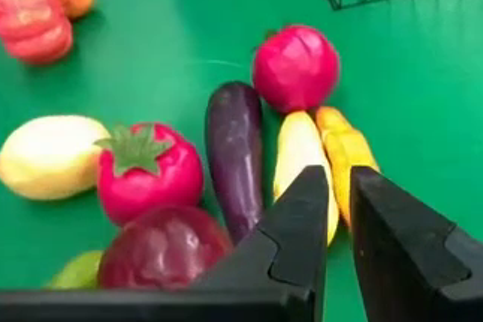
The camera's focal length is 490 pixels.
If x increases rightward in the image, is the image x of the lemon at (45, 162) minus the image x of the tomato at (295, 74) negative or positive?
negative
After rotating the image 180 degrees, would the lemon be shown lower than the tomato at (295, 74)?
no
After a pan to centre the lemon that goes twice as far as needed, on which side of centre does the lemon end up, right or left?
right
